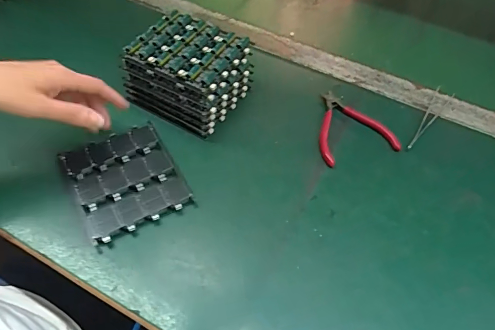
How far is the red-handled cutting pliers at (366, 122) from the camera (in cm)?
45.5
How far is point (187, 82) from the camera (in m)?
0.423
